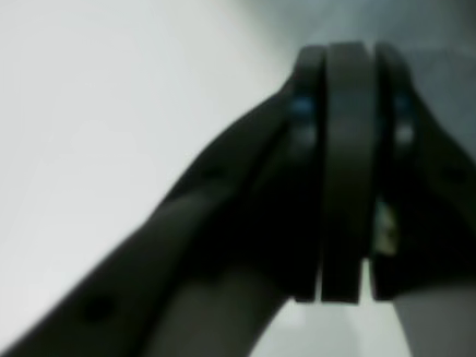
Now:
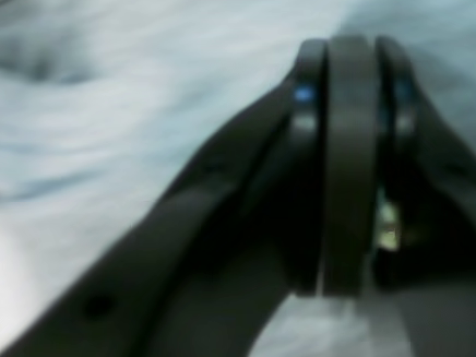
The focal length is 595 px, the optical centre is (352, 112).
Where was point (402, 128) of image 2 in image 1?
on the gripper
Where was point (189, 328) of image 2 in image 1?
on the gripper
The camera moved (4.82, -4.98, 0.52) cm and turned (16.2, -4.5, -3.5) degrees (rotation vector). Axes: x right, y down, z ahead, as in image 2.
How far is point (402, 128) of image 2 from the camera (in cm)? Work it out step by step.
In image 1: it moves with the camera, so can't triangulate
Estimated depth ≈ 9.5 cm
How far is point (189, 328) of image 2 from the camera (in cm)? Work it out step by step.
In image 1: it moves with the camera, so can't triangulate
Estimated depth ≈ 7.0 cm
